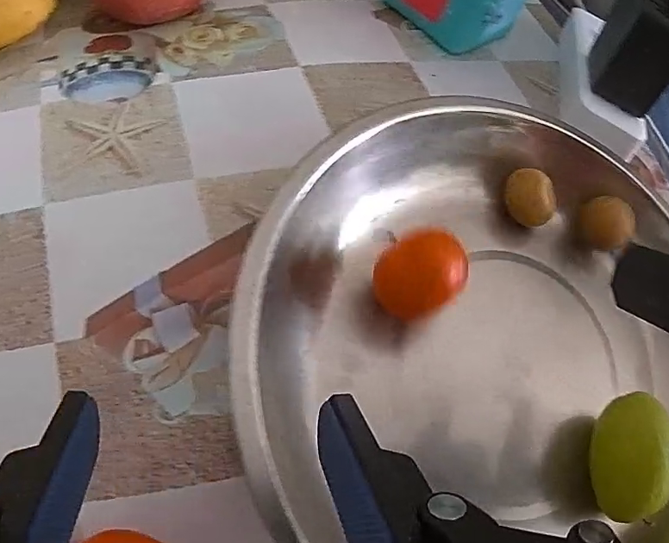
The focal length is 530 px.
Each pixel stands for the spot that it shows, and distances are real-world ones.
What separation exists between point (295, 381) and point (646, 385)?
17.1 centimetres

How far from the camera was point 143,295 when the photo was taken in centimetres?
19.2

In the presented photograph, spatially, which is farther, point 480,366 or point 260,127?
point 260,127

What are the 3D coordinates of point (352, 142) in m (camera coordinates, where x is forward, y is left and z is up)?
(0.204, -0.008, 0.050)

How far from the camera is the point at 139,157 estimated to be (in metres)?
0.22

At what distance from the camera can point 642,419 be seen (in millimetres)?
177

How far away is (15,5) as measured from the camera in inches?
8.57

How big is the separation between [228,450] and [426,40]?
253 millimetres

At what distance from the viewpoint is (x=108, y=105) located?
0.23 m

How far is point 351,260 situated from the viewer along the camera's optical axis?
21.3 centimetres

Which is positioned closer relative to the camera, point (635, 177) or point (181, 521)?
point (181, 521)

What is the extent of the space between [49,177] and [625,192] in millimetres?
274

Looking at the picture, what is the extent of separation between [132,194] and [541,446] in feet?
0.66

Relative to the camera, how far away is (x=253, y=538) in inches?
6.44

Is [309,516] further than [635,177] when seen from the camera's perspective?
No

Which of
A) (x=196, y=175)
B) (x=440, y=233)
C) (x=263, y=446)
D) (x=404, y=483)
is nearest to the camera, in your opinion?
(x=404, y=483)

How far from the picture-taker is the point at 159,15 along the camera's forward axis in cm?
24.9

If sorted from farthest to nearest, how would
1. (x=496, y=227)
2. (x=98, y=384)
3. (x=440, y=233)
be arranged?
(x=496, y=227) > (x=440, y=233) > (x=98, y=384)

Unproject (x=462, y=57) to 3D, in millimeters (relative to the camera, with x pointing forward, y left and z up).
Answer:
(298, -83, 127)

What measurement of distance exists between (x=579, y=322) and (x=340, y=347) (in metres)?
0.12

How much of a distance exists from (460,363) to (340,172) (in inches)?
3.50

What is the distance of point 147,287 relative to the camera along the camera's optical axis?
0.19m

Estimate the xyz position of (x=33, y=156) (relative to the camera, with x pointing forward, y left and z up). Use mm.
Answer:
(207, 134, 53)
